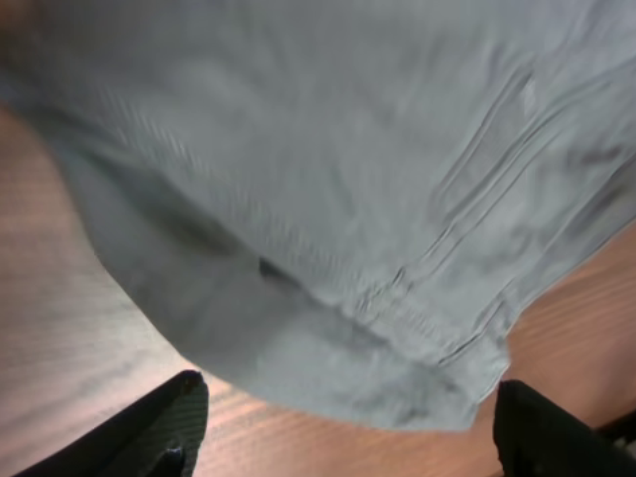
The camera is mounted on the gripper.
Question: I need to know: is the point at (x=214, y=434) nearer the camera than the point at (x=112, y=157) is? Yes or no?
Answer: no

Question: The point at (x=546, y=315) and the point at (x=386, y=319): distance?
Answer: 0.151 meters

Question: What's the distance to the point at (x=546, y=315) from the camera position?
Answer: 0.302 meters

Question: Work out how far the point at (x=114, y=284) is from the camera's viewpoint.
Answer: 0.167 meters

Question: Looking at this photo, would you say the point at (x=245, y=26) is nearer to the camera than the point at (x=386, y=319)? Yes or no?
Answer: yes

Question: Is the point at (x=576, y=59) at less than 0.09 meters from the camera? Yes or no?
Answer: no

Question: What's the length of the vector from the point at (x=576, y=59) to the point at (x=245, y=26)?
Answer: 0.175 meters

